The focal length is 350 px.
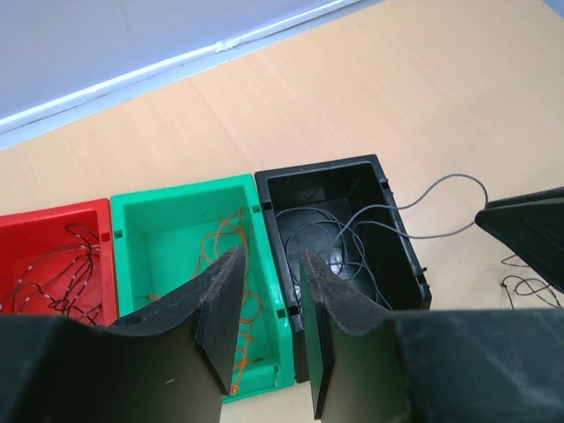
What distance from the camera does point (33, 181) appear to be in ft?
1.165

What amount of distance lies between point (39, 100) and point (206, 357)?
432 millimetres

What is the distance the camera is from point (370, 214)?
1.122 feet

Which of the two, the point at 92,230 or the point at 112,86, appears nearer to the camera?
the point at 92,230

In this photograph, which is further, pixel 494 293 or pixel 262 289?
pixel 494 293

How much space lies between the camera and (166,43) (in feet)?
1.372

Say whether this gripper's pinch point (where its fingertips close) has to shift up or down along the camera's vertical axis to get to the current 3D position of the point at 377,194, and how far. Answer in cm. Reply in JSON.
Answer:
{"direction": "up", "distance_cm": 3.7}

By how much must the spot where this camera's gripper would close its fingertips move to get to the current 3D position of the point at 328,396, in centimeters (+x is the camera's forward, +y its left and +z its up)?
(-8.0, -1.5, -2.0)

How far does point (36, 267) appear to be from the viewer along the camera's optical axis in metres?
0.318

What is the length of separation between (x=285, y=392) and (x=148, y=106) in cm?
34.6

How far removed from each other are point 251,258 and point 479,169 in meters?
0.311

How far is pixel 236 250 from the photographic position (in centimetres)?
13.7

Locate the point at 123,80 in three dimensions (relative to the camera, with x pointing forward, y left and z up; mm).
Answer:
(415, 195, 165)

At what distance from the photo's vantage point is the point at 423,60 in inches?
19.37

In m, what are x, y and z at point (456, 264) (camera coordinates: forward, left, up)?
(0.380, -0.191, -0.054)

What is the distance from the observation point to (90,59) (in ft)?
1.242

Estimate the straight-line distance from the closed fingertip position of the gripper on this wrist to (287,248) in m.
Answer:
0.210

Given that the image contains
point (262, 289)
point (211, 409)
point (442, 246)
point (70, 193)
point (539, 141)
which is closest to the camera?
point (211, 409)

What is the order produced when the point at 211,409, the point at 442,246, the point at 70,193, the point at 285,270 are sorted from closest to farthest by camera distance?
the point at 211,409 < the point at 285,270 < the point at 70,193 < the point at 442,246

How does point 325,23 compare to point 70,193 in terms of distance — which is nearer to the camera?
point 70,193

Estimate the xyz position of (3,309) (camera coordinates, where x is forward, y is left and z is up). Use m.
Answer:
(0.300, 0.247, -0.082)

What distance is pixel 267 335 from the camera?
0.322 m

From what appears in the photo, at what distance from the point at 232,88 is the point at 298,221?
0.634ft

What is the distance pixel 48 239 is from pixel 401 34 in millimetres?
519

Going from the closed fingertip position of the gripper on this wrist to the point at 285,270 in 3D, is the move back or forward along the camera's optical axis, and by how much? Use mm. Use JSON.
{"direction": "forward", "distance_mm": 127}

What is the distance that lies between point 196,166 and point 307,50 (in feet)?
0.760

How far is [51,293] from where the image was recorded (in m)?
0.313
